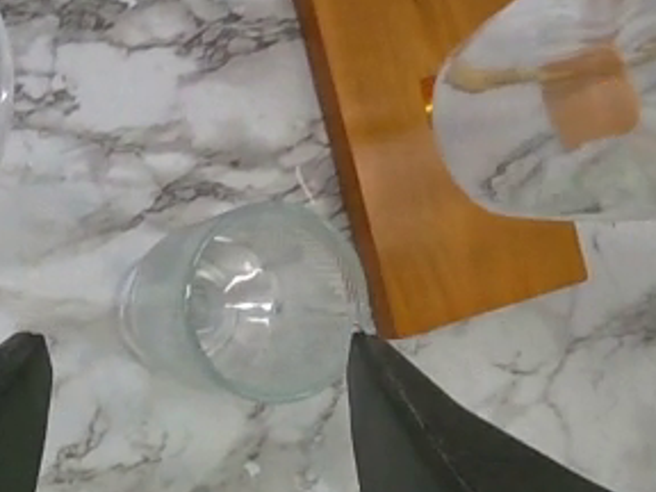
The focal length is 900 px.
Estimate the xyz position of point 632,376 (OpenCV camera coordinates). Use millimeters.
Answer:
(169, 73, 517)

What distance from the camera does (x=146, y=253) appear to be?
0.40m

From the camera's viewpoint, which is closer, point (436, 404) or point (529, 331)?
point (436, 404)

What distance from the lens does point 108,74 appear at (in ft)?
1.30

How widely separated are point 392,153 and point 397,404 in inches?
13.01

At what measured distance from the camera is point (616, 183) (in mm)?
217

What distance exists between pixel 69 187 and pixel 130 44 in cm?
7.4

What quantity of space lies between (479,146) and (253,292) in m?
0.17

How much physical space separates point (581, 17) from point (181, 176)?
233 millimetres

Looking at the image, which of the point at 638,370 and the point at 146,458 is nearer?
the point at 146,458

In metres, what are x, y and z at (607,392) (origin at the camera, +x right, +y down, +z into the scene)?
(0.152, 0.081, 0.507)

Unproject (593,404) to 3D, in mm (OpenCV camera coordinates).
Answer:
(143, 86, 502)

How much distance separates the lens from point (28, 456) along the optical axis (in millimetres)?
129

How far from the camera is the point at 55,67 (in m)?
0.39

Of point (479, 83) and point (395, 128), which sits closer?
point (479, 83)

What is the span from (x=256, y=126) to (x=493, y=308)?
148mm

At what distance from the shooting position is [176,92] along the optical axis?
0.41 metres

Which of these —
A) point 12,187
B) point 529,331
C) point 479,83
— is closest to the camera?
point 479,83

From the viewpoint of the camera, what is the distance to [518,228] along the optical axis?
1.523 ft

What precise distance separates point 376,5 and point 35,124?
0.17 meters

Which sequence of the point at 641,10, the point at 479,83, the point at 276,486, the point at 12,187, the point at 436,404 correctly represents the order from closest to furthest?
the point at 436,404 → the point at 641,10 → the point at 479,83 → the point at 12,187 → the point at 276,486

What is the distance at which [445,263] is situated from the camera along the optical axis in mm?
443

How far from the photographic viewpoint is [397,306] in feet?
1.41
